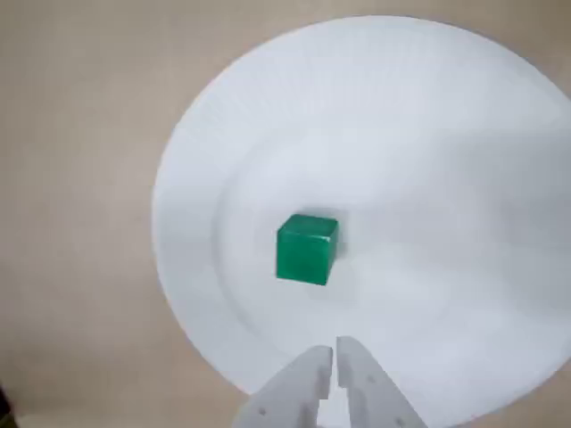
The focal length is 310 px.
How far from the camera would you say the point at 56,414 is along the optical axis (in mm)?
211

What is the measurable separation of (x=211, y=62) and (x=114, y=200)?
0.070m

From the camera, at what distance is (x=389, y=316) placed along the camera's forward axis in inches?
4.81

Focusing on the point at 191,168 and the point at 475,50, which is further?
the point at 191,168

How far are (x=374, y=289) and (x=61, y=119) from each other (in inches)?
5.76

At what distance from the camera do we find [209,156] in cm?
11.3

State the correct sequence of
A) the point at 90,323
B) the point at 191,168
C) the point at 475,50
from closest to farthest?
the point at 475,50, the point at 191,168, the point at 90,323

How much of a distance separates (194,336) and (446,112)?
12.9 cm

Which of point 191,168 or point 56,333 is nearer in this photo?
point 191,168

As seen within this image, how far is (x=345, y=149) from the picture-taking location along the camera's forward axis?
104 mm

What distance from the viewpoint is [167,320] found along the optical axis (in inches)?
6.34

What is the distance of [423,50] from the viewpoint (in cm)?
8.7

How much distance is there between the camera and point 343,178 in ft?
0.354

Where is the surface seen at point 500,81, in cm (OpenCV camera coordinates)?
(6.7, -4.2, 8.6)

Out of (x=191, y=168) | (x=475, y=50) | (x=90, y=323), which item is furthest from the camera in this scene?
(x=90, y=323)

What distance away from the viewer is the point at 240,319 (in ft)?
0.446

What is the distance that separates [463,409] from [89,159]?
0.627ft

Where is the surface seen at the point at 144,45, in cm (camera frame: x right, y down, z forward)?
(-4.2, -6.8, 11.3)

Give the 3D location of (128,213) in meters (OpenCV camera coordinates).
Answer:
(-0.059, -0.009, 0.137)

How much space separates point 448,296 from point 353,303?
1.31 inches

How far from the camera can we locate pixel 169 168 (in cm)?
11.7

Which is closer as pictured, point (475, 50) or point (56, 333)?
point (475, 50)
